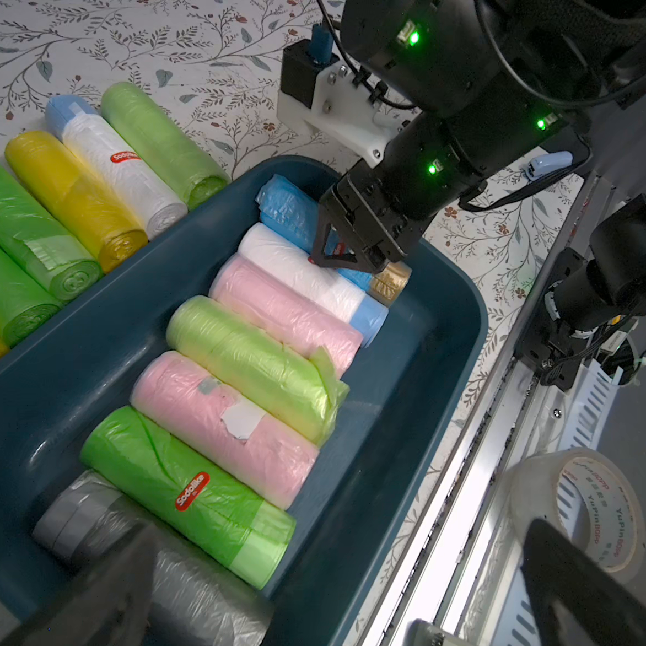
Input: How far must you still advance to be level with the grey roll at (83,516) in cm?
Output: Depth-wise, along the approach, the grey roll at (83,516) lies in front of the fingers by 8.6 centimetres.
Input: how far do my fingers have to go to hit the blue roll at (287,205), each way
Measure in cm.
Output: To land the fingertips on the blue roll at (287,205), translate the gripper 4.5 centimetres to the left, 2.9 centimetres up and 29.0 centimetres forward.
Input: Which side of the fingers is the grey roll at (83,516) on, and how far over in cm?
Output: To line the gripper up with the grey roll at (83,516), it needs to move 15.0 centimetres to the left.
